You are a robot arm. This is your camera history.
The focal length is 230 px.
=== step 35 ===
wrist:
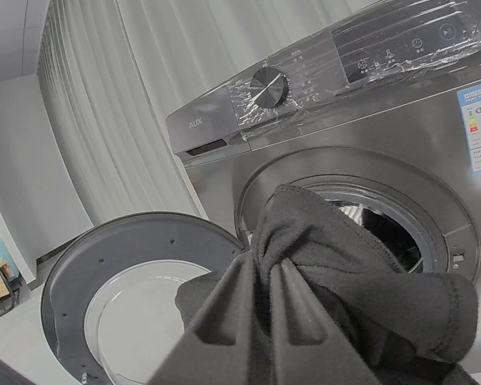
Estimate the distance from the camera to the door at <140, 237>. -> Approximately 408mm
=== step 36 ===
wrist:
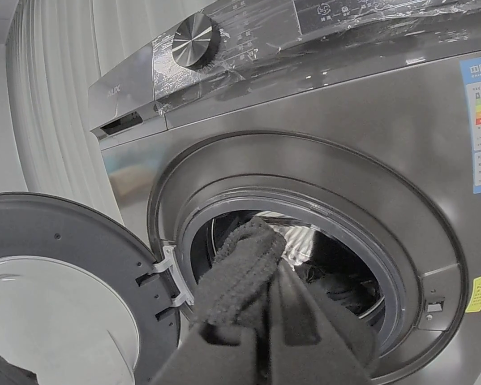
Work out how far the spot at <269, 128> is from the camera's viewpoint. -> Approximately 211mm
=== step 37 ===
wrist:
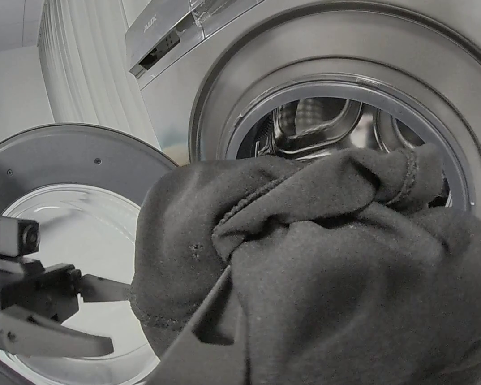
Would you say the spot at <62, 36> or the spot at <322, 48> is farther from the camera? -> The spot at <62, 36>
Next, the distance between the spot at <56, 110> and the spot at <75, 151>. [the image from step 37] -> Approximately 3635mm
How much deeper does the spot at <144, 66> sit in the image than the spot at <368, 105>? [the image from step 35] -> Approximately 801mm
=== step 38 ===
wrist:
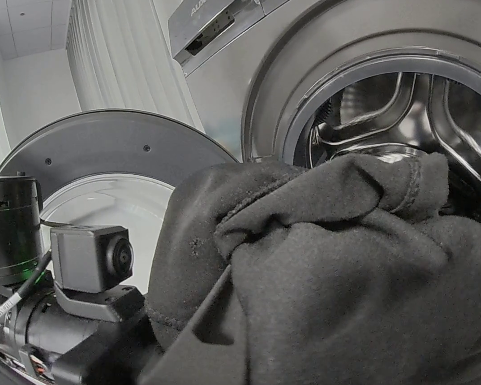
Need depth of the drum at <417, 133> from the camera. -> Approximately 398mm
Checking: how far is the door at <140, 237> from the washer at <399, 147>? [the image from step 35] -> Approximately 427mm
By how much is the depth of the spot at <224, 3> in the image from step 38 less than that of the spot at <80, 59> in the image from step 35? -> 1285mm
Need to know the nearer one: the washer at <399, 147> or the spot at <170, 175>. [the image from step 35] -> The washer at <399, 147>
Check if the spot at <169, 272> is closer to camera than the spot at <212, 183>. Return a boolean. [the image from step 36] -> False
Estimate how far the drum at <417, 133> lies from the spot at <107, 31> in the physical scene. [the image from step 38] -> Approximately 2140mm
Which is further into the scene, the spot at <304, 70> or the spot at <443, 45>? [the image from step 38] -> The spot at <304, 70>
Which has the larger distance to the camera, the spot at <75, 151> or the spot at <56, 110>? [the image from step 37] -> The spot at <56, 110>
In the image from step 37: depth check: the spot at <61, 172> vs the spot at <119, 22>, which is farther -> The spot at <119, 22>
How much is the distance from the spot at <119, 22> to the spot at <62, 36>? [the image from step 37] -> Approximately 1485mm
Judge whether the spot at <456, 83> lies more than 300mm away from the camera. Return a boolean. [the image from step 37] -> False
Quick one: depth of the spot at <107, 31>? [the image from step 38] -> Approximately 1451mm
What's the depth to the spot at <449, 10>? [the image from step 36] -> Approximately 92mm
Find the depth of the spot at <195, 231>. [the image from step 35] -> Approximately 452mm
